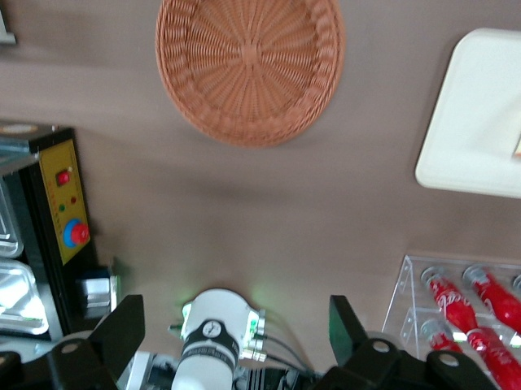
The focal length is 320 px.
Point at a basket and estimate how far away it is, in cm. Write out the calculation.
Pixel: (250, 68)
Edge pixels: (160, 73), (340, 73)
Size in pixels = 340 - 160 = 180 px
Actual size ~ 28.7 cm
Depth = focal length * actual size / size in pixels = 320 * 28.7 / 180 = 51.0 cm
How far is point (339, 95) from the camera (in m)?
0.553
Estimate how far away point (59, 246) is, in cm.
60.0
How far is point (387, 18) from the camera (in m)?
0.499
